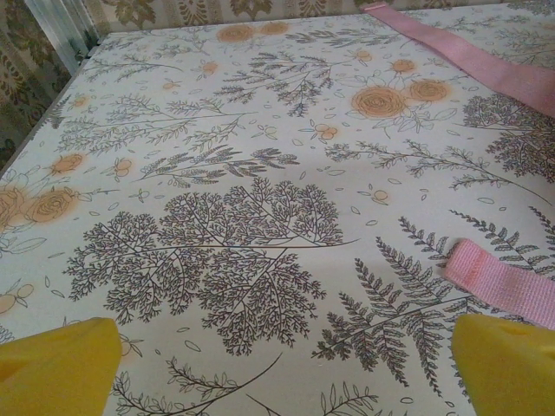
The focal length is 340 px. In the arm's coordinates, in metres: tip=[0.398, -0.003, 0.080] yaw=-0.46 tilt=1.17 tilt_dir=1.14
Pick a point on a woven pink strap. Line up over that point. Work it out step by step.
Woven pink strap: at (517, 290)
Spot straight below the gripper: (298, 387)
Offset right in the image ≈ 0.105 m
Offset up in the image ≈ 0.038 m
Image right, in the arm's axes = (cos(yaw), sin(yaw)) = (cos(-0.46), sin(-0.46)) = (0.896, -0.444)
Image up, in the arm's axes = (-sin(yaw), cos(yaw)) = (0.444, 0.896)
Move = offset right × image right + offset up × image up = 0.105 × (0.896, -0.444) + 0.038 × (0.444, 0.896) = (0.111, -0.013) m
Goal = tip + move = (0.398, -0.003) + (0.111, -0.013) = (0.509, -0.016) m
Length of the move = √(0.111² + (-0.013)²) = 0.112 m
Lined up to begin with (within 0.02 m)? 0.112 ≥ 0.02, so no
